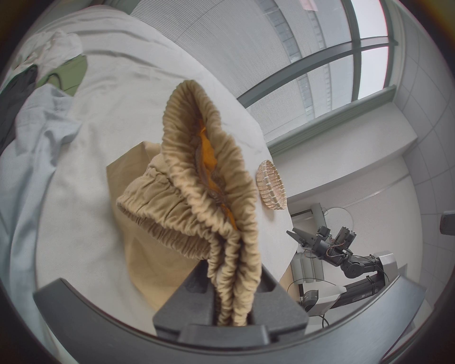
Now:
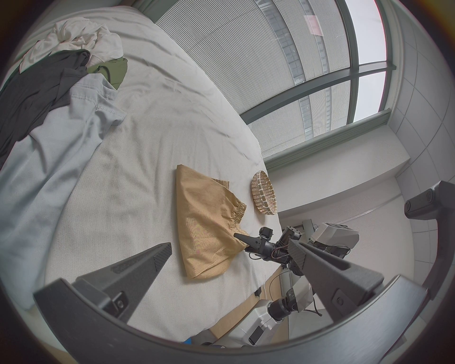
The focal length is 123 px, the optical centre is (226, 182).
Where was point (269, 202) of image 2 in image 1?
[278, 195]
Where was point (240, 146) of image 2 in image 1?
[240, 134]
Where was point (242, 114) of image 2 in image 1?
[239, 98]
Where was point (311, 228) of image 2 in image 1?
[320, 211]
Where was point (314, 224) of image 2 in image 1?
[323, 207]
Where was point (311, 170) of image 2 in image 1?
[316, 152]
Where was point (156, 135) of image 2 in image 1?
[125, 140]
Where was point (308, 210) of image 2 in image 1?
[315, 193]
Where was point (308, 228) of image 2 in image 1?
[317, 212]
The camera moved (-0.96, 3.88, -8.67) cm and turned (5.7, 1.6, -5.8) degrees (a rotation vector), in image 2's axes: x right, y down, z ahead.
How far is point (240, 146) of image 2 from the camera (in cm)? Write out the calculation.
In image 1: (240, 134)
Lens distortion: small
With the camera's turn undone = (240, 134) rotated by (-5.7, -1.6, 5.8) degrees = (240, 149)
Parallax in y = 149 - 146 = 3 px, too small to triangulate
Depth ~ 82.1 cm
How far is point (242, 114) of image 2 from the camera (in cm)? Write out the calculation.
In image 1: (239, 98)
Lens distortion: too large to triangulate
Depth ~ 141.0 cm
